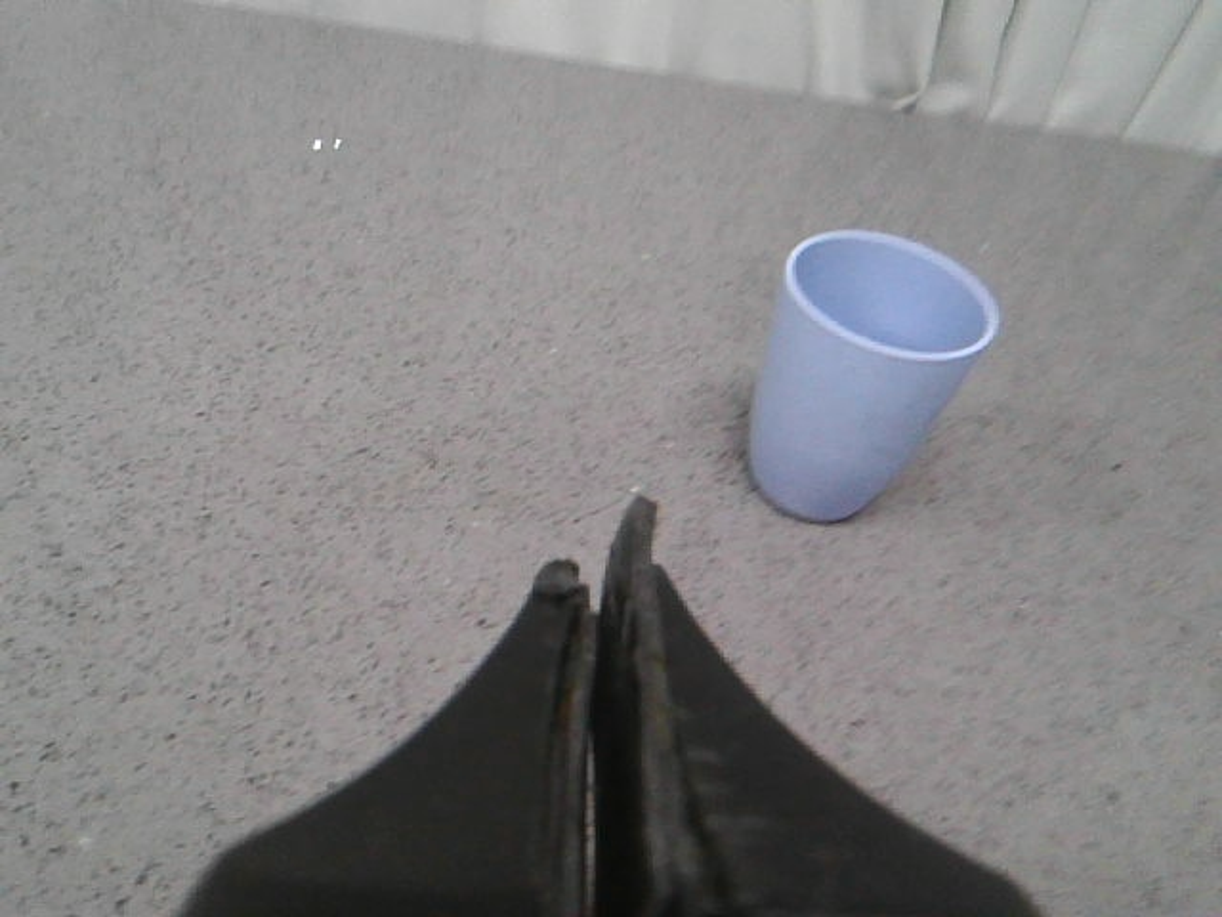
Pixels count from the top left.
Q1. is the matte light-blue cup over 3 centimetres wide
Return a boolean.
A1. true

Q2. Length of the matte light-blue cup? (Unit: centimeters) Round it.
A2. 12 centimetres

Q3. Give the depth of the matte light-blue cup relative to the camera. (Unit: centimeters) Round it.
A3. 39 centimetres

